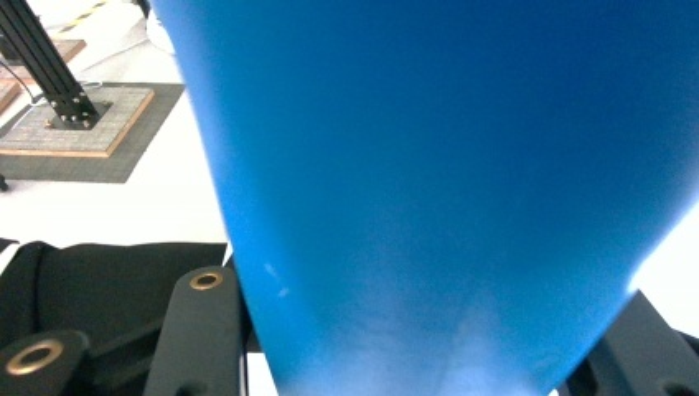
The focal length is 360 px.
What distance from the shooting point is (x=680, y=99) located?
0.036m

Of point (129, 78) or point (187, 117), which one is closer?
point (187, 117)

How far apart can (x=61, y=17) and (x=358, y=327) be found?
105.72 inches

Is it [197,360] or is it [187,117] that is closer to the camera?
[197,360]

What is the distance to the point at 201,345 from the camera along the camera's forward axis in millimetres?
66

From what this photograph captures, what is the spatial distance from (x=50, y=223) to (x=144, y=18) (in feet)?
4.684

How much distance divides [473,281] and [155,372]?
55 millimetres

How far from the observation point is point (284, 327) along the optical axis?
0.067 metres

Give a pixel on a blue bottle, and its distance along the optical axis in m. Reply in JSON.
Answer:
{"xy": [445, 180], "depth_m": 0.043}

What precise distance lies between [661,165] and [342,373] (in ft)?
0.204

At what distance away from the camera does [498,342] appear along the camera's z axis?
6.3 centimetres

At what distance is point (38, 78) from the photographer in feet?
3.786

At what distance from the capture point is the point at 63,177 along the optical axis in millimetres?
1156

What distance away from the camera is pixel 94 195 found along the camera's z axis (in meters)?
1.110

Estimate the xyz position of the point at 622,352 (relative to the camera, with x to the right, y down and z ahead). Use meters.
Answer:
(0.049, 0.028, 0.064)

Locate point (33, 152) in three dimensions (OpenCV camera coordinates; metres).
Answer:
(-1.068, -0.152, 1.205)

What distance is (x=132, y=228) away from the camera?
1.022 m

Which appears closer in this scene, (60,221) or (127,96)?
(60,221)
